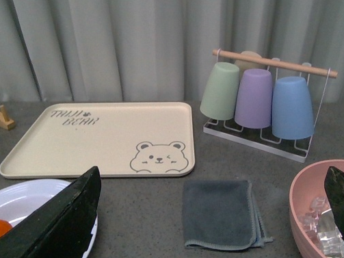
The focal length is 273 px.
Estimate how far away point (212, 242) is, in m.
0.39
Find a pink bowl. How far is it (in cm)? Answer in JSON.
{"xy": [308, 212], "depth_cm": 40.2}
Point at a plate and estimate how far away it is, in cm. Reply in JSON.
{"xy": [14, 198], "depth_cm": 43.4}
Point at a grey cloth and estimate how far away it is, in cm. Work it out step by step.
Position in the image: (220, 213)
Edge pixels: (182, 215), (260, 215)
Size in pixels = 260 - 182 = 78 px
True size ≈ 12.3 cm
Distance = focal length · true size / size in pixels = 273 · 12.3 / 78 = 43.1 cm
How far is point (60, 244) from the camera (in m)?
0.07
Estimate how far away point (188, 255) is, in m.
0.38
